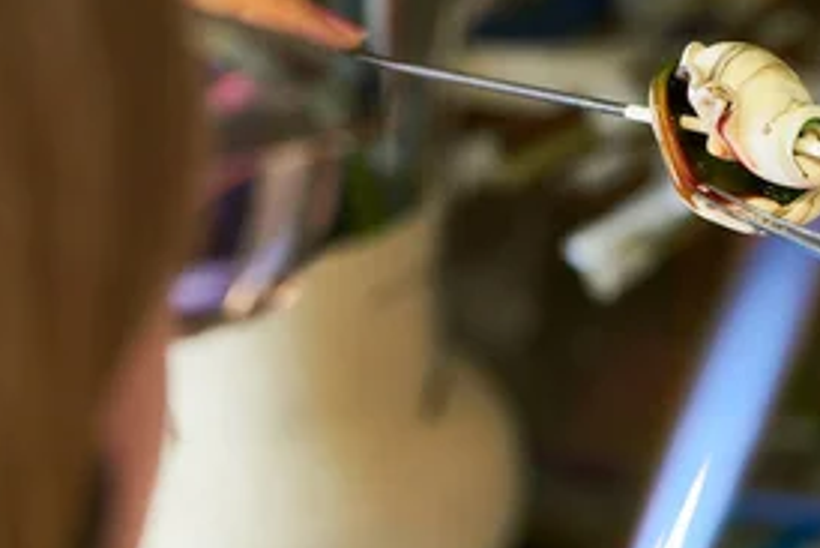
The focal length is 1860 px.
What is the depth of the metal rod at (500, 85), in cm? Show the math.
Endpoints: (352, 56), (649, 116)
Actual span ≈ 7.1 cm
Span in the image = √((649 - 352)² + (116 - 56)²) = 303 px
Distance from the camera = focal length · actual span / span in the image = 1860 · 7.1 / 303 = 43.6 cm
